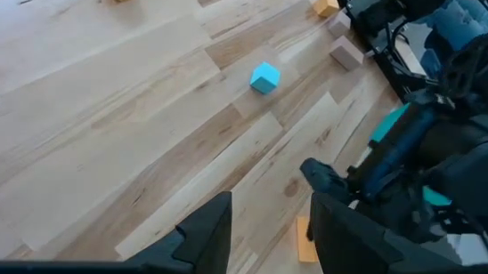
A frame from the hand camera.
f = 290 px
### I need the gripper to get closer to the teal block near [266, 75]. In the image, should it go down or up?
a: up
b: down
a: up

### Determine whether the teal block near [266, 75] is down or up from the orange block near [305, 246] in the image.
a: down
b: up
b: up

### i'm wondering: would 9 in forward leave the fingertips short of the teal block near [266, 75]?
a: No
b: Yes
b: Yes

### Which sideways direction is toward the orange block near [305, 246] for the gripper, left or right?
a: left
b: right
b: right

